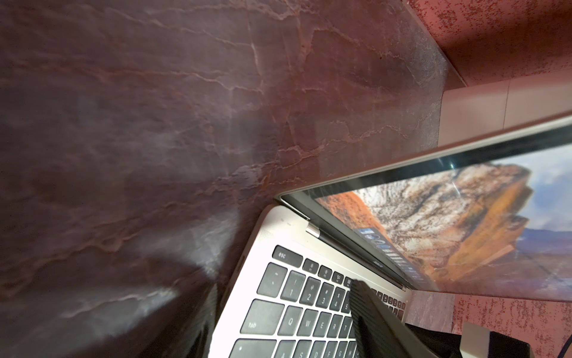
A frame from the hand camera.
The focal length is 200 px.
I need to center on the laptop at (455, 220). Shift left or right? Pretty sure it's right.
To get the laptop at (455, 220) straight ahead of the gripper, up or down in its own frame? Shift up.
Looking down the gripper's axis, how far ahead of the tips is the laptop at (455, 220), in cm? 1.9 cm ahead.
